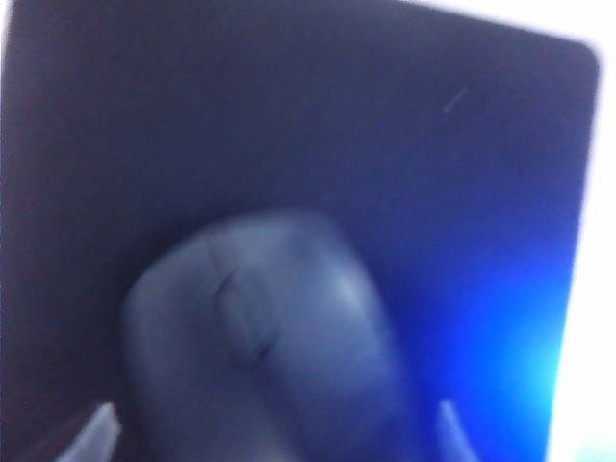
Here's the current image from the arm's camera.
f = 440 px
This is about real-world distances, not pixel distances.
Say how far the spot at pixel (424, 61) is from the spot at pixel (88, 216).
10.7cm
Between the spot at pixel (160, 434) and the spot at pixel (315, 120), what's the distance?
9.4cm
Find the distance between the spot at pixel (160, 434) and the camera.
11.1cm
